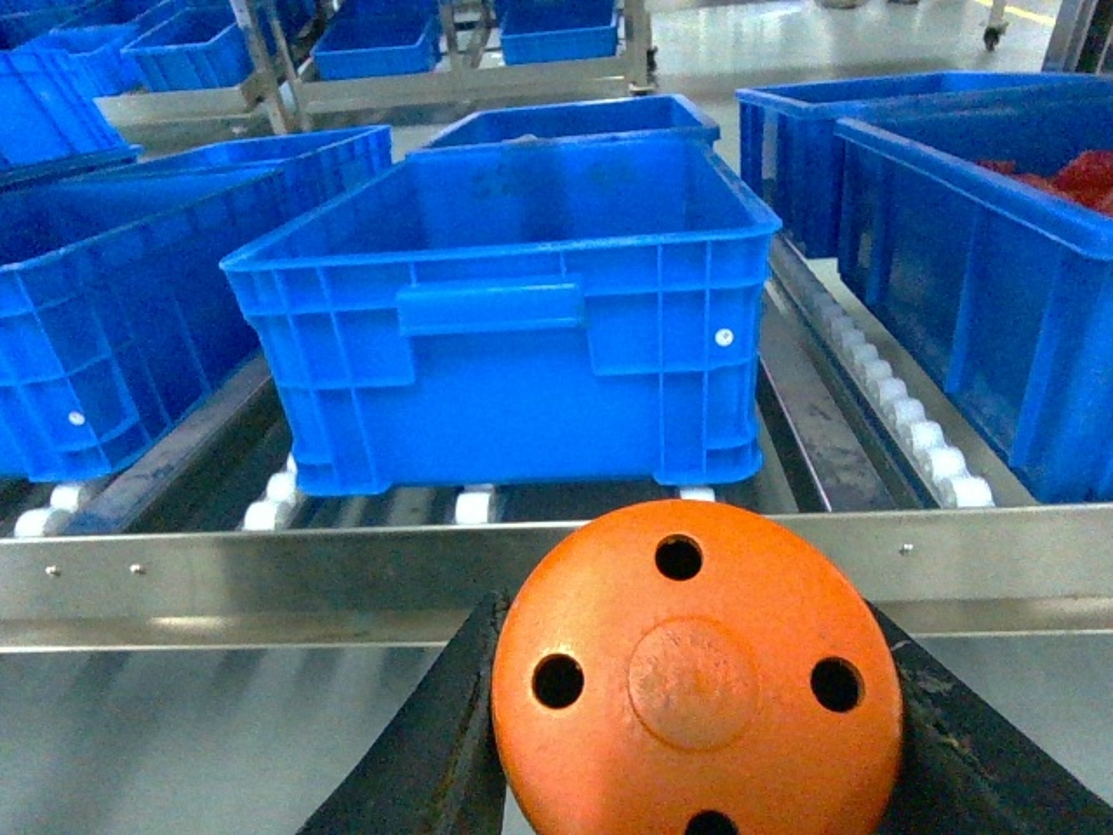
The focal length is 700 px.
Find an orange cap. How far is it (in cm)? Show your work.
Location: (698, 677)
Endpoints: (494, 668), (894, 668)
Span in pixels = 894 - 494 = 400 px
Real span ≈ 4.3 cm
Distance = focal length · real span / span in pixels = 700 · 4.3 / 400 = 7.5 cm
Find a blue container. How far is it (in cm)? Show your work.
Location: (534, 312)
Endpoints: (253, 324), (758, 308)
Span in pixels = √((758 - 253)² + (324 - 308)²) = 505 px
Real span ≈ 30.1 cm
Distance = focal length · real span / span in pixels = 700 · 30.1 / 505 = 41.7 cm
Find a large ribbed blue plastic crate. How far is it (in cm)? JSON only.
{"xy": [790, 157], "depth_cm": 86.9}
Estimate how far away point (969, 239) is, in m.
0.47
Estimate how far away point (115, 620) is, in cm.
46.6
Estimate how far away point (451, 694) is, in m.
0.07
